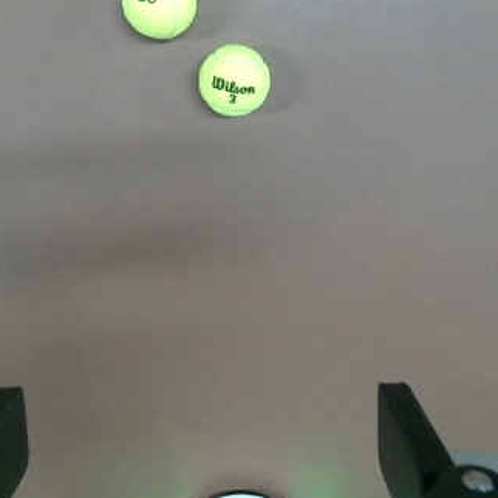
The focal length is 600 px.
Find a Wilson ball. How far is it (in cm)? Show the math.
Pixel: (234, 82)
Endpoints: (198, 80), (271, 80)
Span in pixels = 271 - 198 = 73 px
True span ~ 6.8 cm
Distance = focal length * true span / span in pixels = 600 * 6.8 / 73 = 55.9 cm
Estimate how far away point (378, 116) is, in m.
0.616
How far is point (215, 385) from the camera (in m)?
0.684
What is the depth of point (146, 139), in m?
0.620
